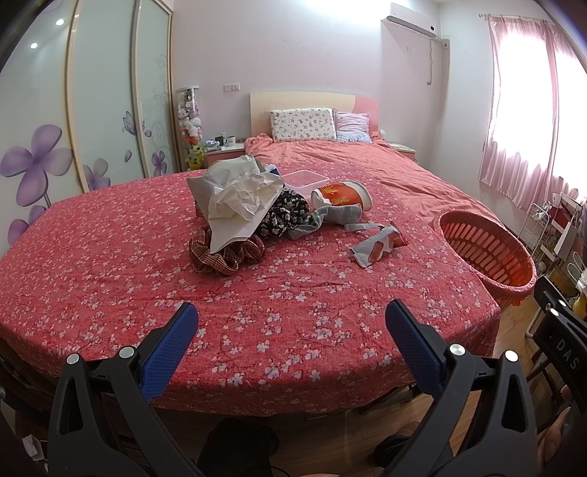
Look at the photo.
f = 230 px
The black-and-white floral cloth seen at [282, 216] from the brown checked fabric scrunchie seen at [223, 257], distance in millimetres? Format: JSON
=> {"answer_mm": 94}
The red floral cloth seen at [110, 264] from the torn silver-and-orange snack wrapper seen at [378, 242], distance in millimetres? Format: JSON
=> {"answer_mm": 383}
The red-and-white cylindrical tub seen at [345, 194] from the spot at [128, 272], distance in millimetres? Format: JSON
=> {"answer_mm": 346}
The spot at [384, 240] from the spot at [344, 156], distance in millimetres? Format: JSON
=> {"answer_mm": 1653}
The spot at [112, 285] from the spot at [128, 195], distance in millimetres? Format: JSON
=> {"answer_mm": 360}
